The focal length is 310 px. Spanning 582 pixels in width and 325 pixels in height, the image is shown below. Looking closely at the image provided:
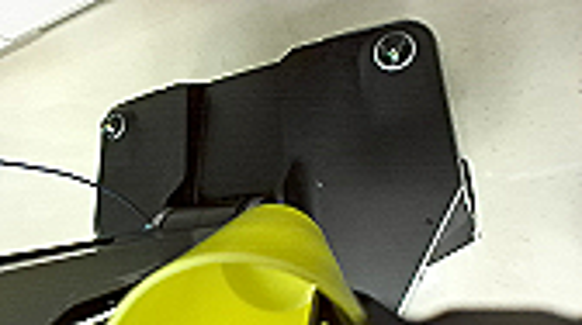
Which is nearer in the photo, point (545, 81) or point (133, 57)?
point (545, 81)

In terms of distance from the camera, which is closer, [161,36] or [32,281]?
[32,281]

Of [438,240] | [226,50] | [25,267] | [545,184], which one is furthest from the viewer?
[226,50]

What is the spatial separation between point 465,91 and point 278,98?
39.7 cm

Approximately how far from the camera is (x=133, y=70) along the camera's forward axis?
103.6 cm

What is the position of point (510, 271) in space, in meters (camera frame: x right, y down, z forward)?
(0.416, 0.206, 0.589)

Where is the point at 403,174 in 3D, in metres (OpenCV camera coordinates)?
(0.146, 0.016, 0.402)

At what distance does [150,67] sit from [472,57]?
905 millimetres

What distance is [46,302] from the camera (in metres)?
0.182

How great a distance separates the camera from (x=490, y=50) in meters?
0.635

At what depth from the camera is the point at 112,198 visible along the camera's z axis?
60.7 cm

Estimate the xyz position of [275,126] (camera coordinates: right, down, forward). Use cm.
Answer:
(-2.5, -6.1, 52.9)

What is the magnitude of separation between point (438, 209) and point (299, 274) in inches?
13.13

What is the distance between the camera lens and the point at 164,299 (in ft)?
0.384

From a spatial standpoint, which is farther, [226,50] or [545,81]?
[226,50]

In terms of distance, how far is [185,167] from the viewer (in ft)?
1.807

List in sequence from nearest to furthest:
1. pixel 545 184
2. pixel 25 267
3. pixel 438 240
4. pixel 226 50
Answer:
pixel 25 267 < pixel 438 240 < pixel 545 184 < pixel 226 50

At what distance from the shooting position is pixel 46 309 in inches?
7.13

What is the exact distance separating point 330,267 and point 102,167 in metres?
0.661

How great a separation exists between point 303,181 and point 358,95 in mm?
148

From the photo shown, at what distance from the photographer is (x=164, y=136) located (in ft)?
1.920

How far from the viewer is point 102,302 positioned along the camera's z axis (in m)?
0.218

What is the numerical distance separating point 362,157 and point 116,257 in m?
0.312
